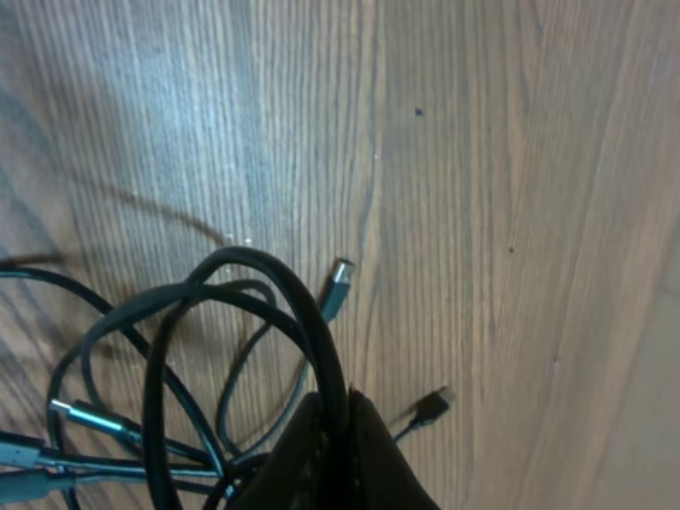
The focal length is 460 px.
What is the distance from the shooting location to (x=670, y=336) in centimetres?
51.1

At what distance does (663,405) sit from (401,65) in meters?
0.53

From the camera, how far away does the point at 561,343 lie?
0.45m

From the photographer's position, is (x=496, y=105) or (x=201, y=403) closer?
(x=201, y=403)

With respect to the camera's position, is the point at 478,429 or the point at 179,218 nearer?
the point at 179,218

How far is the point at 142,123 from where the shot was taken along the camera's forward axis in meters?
0.20

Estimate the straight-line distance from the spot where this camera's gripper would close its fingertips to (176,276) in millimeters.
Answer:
167

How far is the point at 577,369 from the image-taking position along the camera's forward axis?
48.8 centimetres

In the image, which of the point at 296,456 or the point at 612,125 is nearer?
the point at 296,456

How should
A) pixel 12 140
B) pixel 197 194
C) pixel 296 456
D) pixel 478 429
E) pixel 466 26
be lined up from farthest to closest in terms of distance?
1. pixel 478 429
2. pixel 466 26
3. pixel 197 194
4. pixel 12 140
5. pixel 296 456

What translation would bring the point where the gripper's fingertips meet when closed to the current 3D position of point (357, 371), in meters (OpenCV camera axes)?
(0.013, 0.049, 0.233)

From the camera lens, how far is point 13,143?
184 millimetres

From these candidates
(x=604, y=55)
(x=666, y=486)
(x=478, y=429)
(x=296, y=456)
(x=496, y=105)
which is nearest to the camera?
(x=296, y=456)

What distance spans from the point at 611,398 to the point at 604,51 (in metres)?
0.42

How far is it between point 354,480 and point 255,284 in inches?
7.99

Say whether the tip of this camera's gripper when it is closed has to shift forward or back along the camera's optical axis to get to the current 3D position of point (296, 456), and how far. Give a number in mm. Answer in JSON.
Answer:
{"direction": "back", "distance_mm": 28}

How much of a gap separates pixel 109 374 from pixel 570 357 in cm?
42.9

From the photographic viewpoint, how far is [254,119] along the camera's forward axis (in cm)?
22.7

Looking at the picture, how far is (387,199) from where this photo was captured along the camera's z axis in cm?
28.4

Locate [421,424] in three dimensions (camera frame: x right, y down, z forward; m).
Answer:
(0.069, 0.143, 0.387)

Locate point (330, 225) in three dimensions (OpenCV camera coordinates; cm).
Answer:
(-0.5, -1.7, 27.1)

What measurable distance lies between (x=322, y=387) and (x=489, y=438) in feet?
1.40

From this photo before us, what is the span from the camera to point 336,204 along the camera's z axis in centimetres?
26.8

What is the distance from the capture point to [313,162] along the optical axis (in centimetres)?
25.1

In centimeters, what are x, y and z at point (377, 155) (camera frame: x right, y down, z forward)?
(2.2, -5.8, 26.8)

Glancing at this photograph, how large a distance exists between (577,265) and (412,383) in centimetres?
18.9

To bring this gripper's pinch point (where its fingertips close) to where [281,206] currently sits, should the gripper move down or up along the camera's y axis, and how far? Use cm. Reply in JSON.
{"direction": "up", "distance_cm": 6.0}
